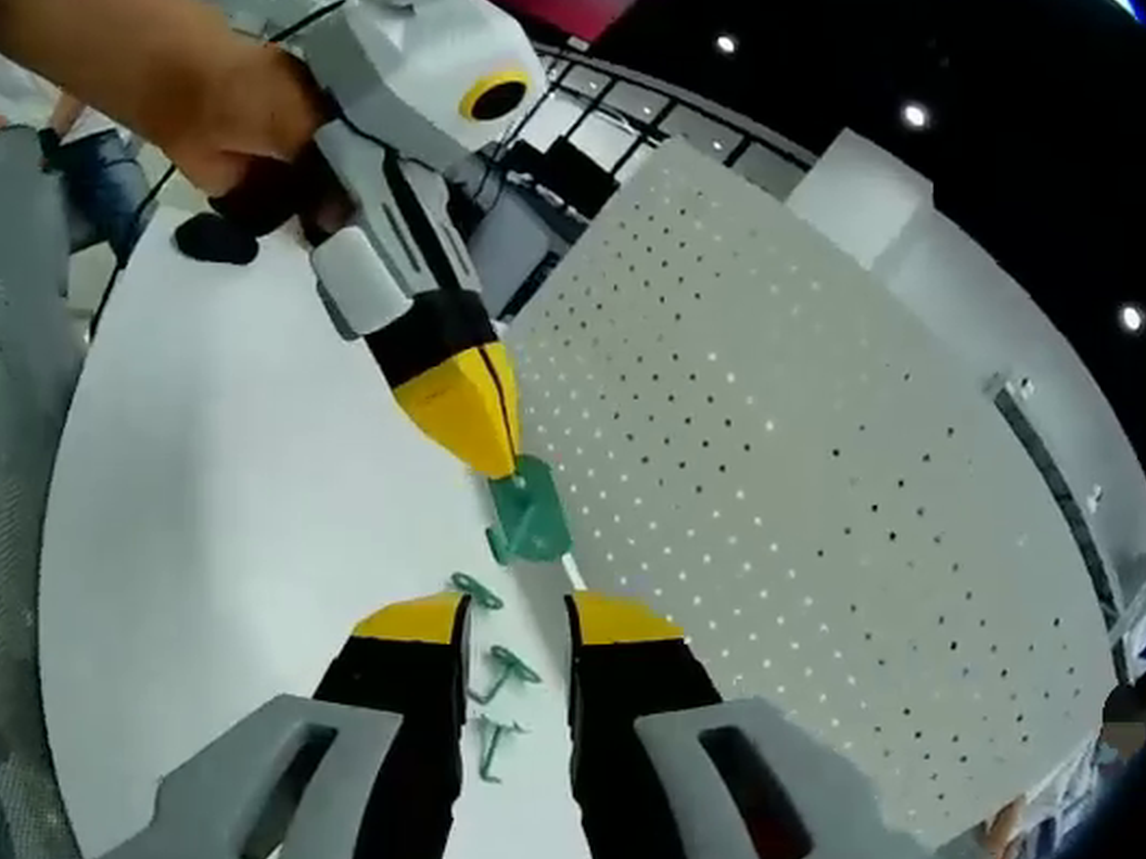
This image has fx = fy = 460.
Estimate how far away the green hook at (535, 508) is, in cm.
17.0
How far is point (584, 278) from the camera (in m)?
0.477
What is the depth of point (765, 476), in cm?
30.3
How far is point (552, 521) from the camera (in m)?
0.161
